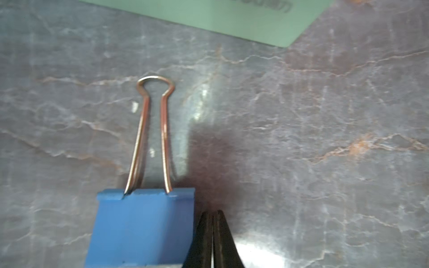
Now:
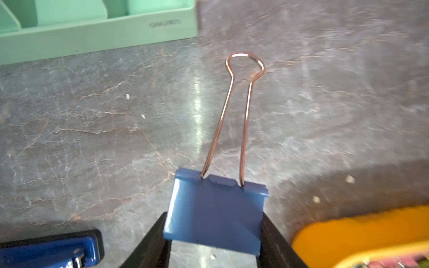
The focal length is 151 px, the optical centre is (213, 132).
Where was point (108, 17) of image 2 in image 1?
out of view
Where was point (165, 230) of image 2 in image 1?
on the gripper
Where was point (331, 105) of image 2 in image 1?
out of view
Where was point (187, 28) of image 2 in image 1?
[289, 26]
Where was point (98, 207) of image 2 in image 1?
out of view
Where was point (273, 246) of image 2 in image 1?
on the gripper
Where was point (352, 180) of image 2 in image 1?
out of view
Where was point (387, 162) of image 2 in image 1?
out of view
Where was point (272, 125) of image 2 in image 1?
[364, 239]
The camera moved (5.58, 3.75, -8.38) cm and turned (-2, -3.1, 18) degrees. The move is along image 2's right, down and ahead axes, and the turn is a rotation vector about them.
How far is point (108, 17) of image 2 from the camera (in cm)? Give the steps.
Same point in image 1: out of view, so can't triangulate
Depth: about 14.1 cm
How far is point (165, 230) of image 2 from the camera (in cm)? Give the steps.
Same point in image 1: it moves with the camera, so can't triangulate
Depth: about 7.7 cm
